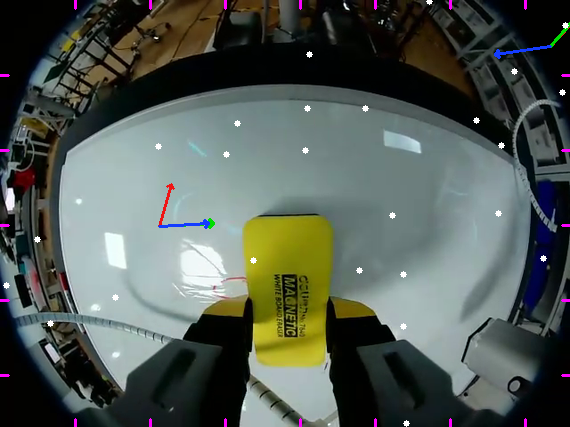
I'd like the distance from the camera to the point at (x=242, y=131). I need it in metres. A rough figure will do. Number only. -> 0.12
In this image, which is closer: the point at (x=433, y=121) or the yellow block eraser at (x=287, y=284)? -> yellow block eraser at (x=287, y=284)
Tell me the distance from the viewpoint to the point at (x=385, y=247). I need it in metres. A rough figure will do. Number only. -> 0.13
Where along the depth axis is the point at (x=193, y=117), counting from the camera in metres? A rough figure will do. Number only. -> 0.12
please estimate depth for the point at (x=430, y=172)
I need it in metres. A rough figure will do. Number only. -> 0.12
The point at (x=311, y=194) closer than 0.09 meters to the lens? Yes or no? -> No.
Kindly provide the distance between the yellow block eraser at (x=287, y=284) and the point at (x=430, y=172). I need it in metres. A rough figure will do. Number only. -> 0.14
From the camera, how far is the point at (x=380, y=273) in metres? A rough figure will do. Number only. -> 0.13
